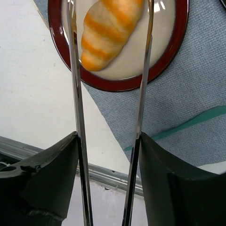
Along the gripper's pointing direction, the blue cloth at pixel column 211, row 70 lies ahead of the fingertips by 120 millimetres.
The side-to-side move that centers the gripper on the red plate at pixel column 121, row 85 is 12 millimetres to the right.
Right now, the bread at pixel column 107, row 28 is 152 millimetres from the gripper tips.
